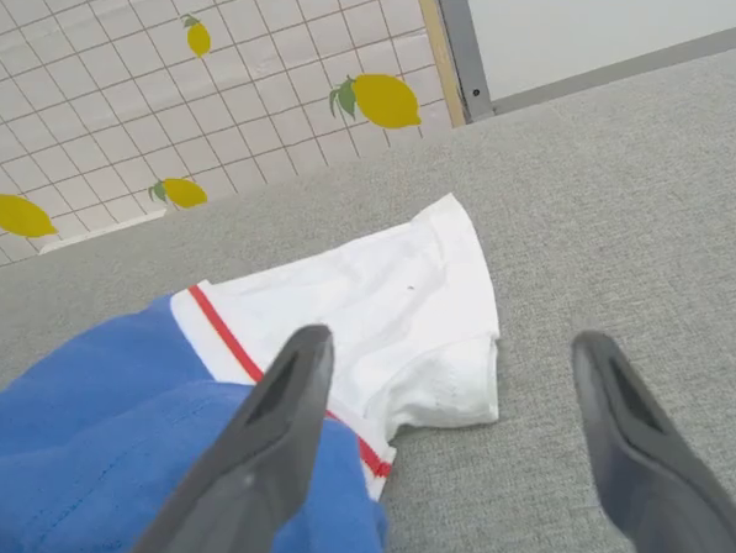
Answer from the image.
Q1. What's the range from the camera to the lemon-patterned tiled wall at (14, 33), in inches?
A1. 31.8 inches or so.

Q2. How far is the garment at (49, 491) from me, looking through this camera, in inches?
A2. It's 6.8 inches away.

Q3. Let me know the depth of the point at (699, 372). In inches, please.
A3. Roughly 6.7 inches from the viewpoint.

Q4. I'd like the distance from the camera to the point at (504, 162). In inches, please.
A4. The depth is 12.3 inches.

Q5. Compute the depth of the point at (692, 535) in camera coordinates. In inches, please.
A5. About 2.5 inches from the camera.

